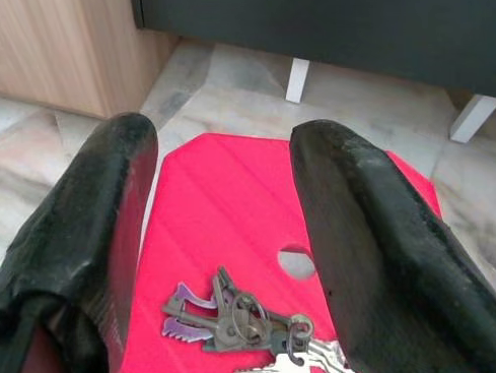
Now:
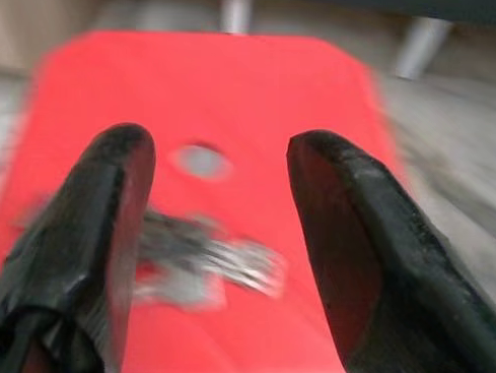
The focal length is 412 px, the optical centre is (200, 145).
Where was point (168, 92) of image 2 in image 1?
[271, 199]
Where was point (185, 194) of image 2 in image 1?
[289, 295]
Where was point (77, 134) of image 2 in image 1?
[200, 233]
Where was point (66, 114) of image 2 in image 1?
[190, 213]
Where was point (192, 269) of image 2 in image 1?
[303, 365]
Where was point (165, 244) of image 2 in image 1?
[279, 340]
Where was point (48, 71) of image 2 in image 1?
[171, 170]
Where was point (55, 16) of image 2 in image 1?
[134, 69]
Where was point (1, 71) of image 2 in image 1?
[84, 115]
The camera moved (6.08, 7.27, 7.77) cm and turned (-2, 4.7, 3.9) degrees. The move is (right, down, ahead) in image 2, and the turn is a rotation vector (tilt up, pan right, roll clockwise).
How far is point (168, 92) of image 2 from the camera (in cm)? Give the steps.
In image 1: (271, 199)
Lens distortion: small
Without the rotation = (271, 199) rotated by (2, -4.7, -3.9) degrees = (239, 180)
Shift in y = 180 - 92 = 88 px
Pixels from centre = 180 - 145 = 35 px
Depth = (focal length · move down - pixels from centre · move ahead) / shift = (412 · 7.27 - 35 · 7.77) / 88 = (2995.24 - 271.95) / 88 = 2723.29 / 88 = 30.9 cm
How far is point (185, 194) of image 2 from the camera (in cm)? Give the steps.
In image 1: (289, 295)
Lens distortion: small
Without the rotation = (289, 295) rotated by (2, -4.7, -3.9) degrees = (263, 272)
Shift in x = 263 - 185 = 78 px
Pixels from centre = 263 - 200 = 63 px
Depth = (focal length · move right - pixels from centre · move ahead) / shift = (412 · 6.08 - 63 · 7.77) / 78 = (2504.96 - 489.51) / 78 = 2015.45 / 78 = 25.8 cm
